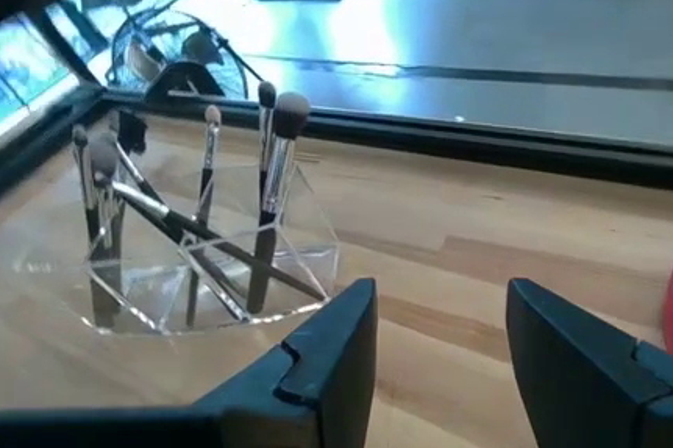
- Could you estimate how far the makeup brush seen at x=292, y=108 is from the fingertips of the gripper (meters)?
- 0.201 m.
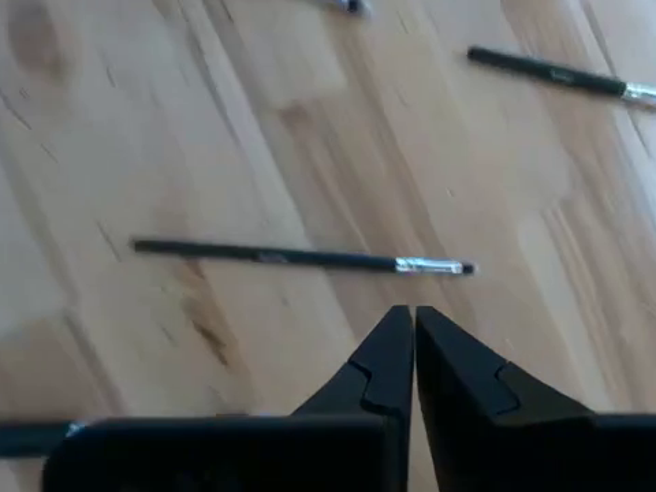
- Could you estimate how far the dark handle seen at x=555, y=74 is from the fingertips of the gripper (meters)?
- 0.168 m.
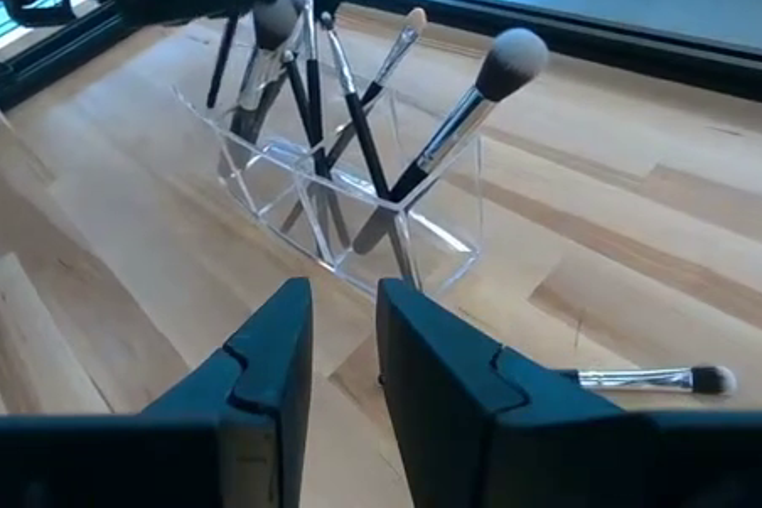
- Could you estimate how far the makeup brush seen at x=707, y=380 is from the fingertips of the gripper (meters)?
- 0.183 m.
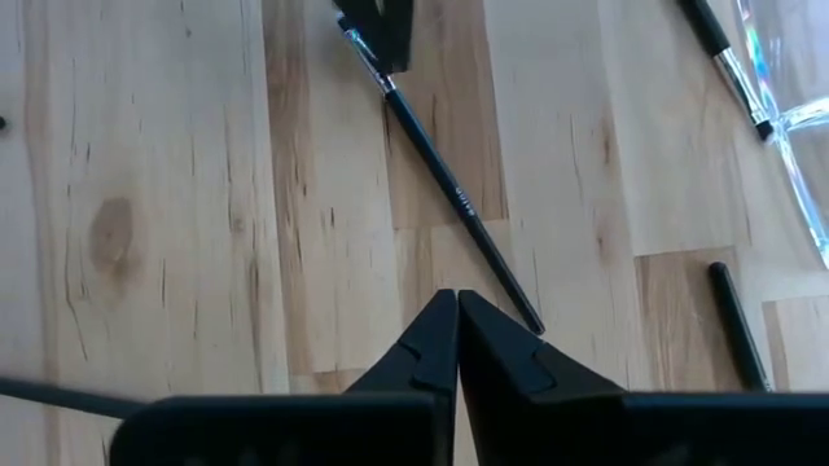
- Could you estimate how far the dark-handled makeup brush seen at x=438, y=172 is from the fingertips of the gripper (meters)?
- 0.065 m.
